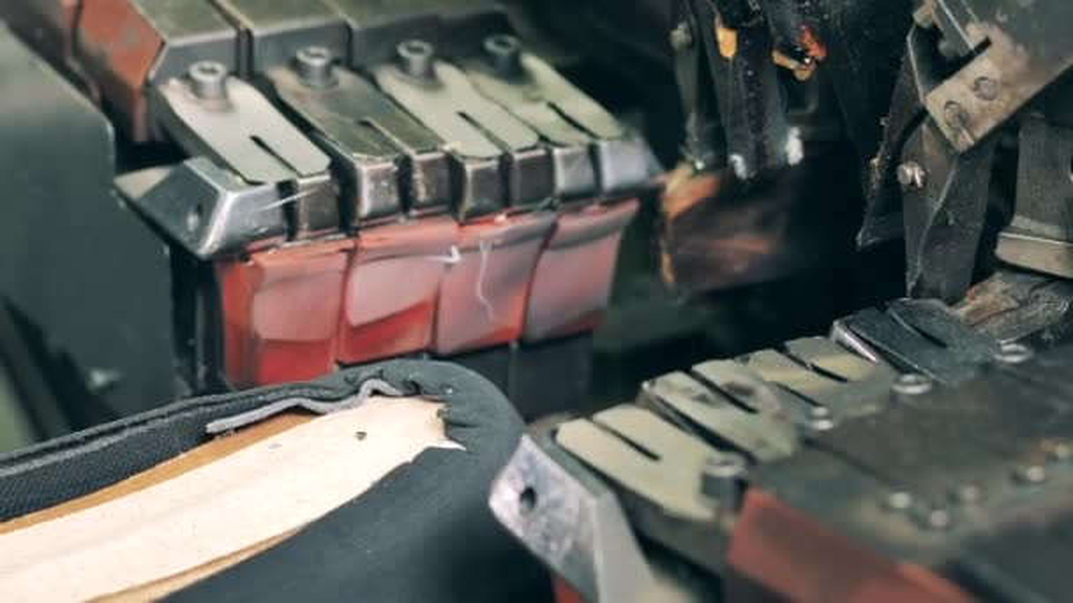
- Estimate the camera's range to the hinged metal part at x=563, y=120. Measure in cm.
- ~64.4 centimetres.
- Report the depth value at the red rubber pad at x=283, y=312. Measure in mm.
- ~616 millimetres.
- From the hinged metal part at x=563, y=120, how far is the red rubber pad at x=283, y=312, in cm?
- ~7.6 centimetres.
